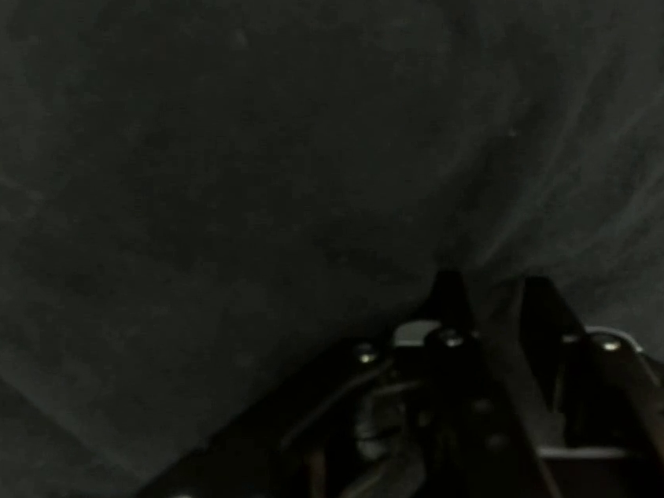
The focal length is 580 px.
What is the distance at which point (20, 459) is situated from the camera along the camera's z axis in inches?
6.18

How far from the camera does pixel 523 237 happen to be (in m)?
0.160

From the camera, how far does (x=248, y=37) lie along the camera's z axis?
120 millimetres

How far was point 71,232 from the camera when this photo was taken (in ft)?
0.440

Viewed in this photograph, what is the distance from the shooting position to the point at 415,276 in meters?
0.153

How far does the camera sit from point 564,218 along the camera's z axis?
0.159 meters

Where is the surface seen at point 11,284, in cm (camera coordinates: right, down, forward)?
(-7.1, 0.8, 13.7)

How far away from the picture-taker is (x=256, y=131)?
0.425 ft

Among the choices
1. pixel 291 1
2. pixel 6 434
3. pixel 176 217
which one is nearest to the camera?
pixel 291 1

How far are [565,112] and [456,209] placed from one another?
37 mm

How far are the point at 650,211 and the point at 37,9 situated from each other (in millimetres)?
167

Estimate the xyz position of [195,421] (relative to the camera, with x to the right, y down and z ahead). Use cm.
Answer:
(-3.4, 4.3, 14.9)

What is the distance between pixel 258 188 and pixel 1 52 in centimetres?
5.4

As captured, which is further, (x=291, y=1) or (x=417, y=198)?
(x=417, y=198)

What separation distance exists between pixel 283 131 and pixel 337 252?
0.033 m

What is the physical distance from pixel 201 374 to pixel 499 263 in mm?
86

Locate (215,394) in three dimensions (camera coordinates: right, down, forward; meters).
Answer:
(-0.029, 0.036, 0.148)

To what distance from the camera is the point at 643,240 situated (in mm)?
175

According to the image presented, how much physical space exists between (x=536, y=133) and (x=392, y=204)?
0.136 ft

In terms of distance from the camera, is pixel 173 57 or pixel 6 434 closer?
pixel 173 57

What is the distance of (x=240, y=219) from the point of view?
0.452 ft

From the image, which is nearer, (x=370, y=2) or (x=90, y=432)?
(x=370, y=2)

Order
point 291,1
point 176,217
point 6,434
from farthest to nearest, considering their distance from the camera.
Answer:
point 6,434, point 176,217, point 291,1
